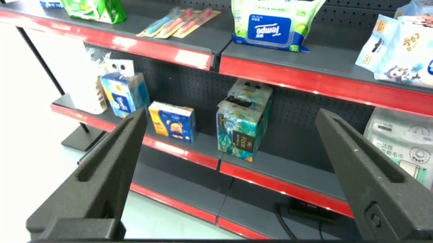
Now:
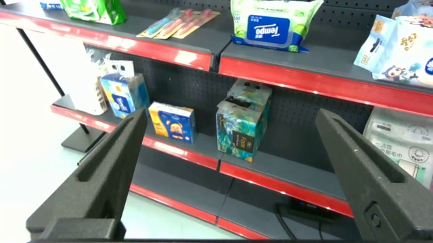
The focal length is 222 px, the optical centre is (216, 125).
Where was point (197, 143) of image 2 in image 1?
[197, 143]
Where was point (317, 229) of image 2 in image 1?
[317, 229]
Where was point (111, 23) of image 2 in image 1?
[111, 22]
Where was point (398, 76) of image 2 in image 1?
[400, 77]
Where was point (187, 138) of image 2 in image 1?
[187, 137]
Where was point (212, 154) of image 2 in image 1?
[213, 154]
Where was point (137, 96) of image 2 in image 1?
[137, 95]
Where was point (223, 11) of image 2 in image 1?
[224, 10]
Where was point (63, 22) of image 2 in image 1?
[64, 21]
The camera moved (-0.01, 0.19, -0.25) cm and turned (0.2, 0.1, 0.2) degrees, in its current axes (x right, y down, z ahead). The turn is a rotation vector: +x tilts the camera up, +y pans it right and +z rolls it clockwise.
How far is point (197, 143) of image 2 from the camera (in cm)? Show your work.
Same point in image 1: (197, 143)
Lens distortion: small
With the camera's turn undone = (197, 143) rotated by (-0.2, -0.1, -0.2) degrees = (197, 144)
Parallax in y = 144 − 143 = 1 px, too small to triangulate
Depth ≈ 80.9 cm
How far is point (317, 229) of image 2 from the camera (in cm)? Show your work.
Same point in image 1: (317, 229)
Lens distortion: small
With the camera's turn undone = (317, 229) rotated by (-0.2, -0.1, -0.2) degrees = (317, 230)
Parallax in y = 230 − 229 = 1 px, too small to triangulate
Depth ≈ 93.9 cm
